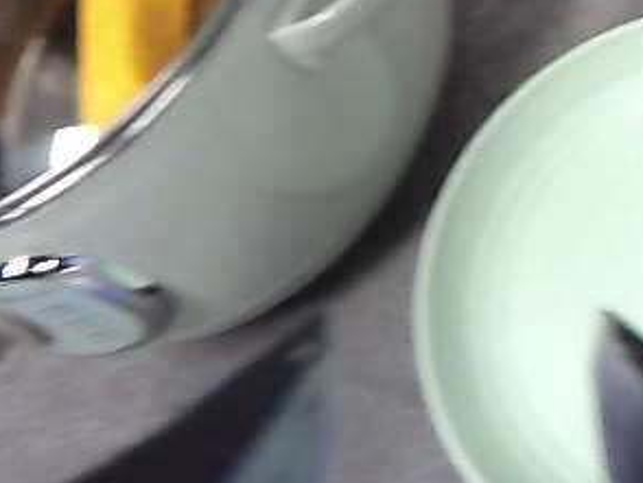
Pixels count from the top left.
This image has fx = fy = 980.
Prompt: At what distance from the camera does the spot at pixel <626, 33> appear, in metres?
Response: 0.351 m

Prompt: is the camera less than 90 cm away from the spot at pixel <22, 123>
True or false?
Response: true

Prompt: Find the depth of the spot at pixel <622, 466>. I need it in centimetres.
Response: 11.3 cm

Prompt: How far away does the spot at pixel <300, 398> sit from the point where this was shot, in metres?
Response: 0.112 m

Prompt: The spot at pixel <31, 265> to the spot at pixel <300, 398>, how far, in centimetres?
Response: 23.3 cm

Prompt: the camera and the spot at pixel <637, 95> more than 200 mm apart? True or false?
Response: true

